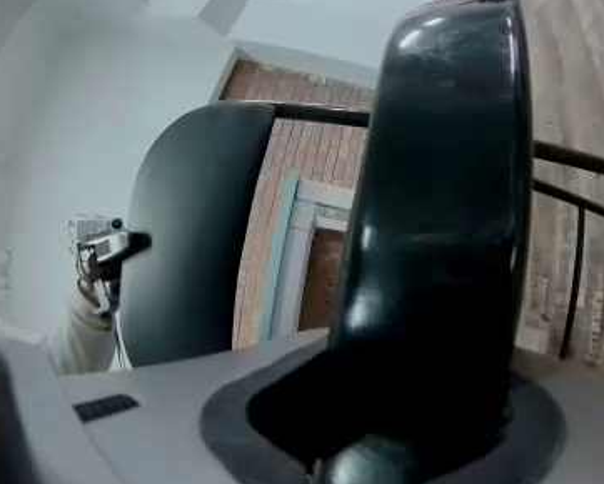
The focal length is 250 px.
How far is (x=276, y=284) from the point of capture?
0.639m

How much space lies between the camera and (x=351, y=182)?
145.6 cm

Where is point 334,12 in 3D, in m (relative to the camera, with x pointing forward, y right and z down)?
(1.281, 0.110, -1.504)

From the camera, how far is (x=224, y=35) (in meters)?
1.299

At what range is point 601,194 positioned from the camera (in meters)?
0.326

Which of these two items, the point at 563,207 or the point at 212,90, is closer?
the point at 563,207

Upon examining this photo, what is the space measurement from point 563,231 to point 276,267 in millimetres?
790

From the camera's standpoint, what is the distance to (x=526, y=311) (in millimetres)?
571

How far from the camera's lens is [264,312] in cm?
63.4

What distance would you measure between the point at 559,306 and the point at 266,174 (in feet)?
4.848

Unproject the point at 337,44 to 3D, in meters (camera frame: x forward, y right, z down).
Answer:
(1.277, 0.148, -1.209)

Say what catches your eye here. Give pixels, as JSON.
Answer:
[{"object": "curved backrest", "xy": [186, 229]}]

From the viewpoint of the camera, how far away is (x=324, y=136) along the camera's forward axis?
4.816 ft

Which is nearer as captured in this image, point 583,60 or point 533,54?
point 583,60

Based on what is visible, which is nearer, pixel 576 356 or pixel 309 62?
pixel 576 356

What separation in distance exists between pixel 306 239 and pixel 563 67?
39.30 inches

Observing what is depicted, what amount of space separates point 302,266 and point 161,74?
159.4 centimetres

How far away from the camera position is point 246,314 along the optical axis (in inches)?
57.57
